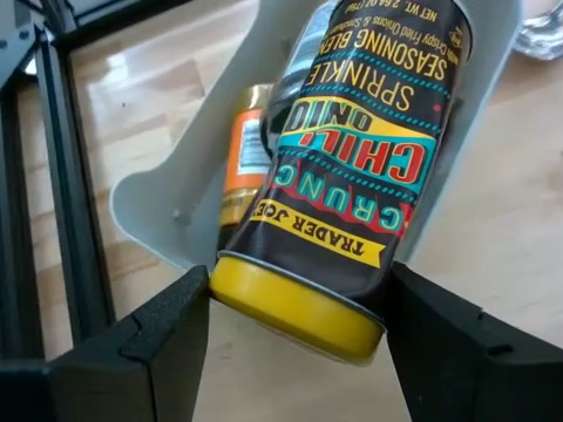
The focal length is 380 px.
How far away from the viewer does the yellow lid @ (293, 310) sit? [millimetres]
89 millimetres from the camera.
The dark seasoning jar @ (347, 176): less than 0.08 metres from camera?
nope
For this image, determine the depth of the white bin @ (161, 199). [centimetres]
About 21.7 centimetres.
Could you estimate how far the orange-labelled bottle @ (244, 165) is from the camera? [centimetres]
20.2 centimetres, roughly.
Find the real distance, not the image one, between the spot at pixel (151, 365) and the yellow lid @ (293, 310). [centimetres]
About 3.7 centimetres, straight-line.
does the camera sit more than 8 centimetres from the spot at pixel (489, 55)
yep
